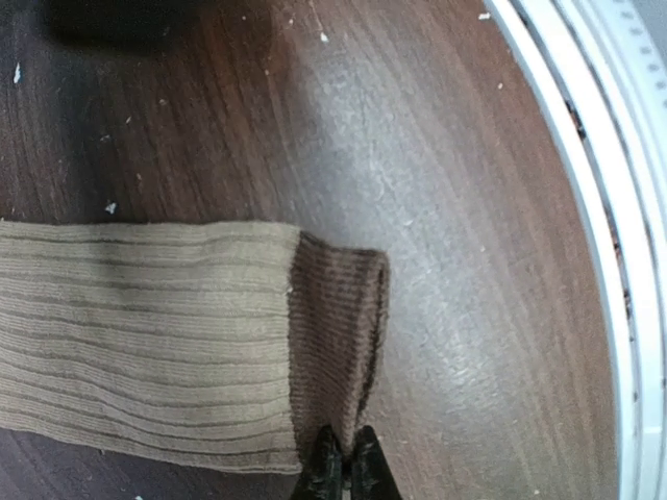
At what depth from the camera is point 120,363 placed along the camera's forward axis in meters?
0.091

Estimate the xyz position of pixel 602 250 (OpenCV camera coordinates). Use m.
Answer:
(0.111, -0.004, 0.122)

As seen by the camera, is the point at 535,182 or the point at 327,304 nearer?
the point at 327,304

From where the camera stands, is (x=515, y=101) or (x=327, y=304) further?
(x=515, y=101)

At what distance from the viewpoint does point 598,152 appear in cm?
12.1

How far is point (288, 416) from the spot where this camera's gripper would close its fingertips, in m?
0.020

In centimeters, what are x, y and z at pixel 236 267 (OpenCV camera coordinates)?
(-3.1, 0.2, 9.8)

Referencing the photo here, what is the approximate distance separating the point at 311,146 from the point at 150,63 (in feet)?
0.205

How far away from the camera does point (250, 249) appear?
0.098 m

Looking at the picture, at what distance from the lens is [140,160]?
0.301ft

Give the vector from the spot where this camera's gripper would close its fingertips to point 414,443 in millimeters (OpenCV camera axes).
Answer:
(24, 10, 16)

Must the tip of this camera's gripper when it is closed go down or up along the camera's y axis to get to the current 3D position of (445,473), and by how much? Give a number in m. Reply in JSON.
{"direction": "down", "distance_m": 0.027}

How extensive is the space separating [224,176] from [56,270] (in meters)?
0.064

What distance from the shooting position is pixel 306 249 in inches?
3.85

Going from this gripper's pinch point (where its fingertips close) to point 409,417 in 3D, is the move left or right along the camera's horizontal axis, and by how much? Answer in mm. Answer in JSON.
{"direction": "right", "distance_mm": 21}

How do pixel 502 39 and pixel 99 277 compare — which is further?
pixel 502 39

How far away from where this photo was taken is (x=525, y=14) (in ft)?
0.374

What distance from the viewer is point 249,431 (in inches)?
3.89

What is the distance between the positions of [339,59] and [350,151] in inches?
1.28

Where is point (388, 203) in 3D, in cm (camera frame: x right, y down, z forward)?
(1.4, -1.7, 10.5)

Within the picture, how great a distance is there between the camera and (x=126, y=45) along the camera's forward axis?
0.089 meters

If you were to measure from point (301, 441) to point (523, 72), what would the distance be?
0.513ft

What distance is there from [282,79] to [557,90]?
0.365 feet

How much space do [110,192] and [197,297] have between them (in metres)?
0.043

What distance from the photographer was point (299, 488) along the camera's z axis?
63 mm
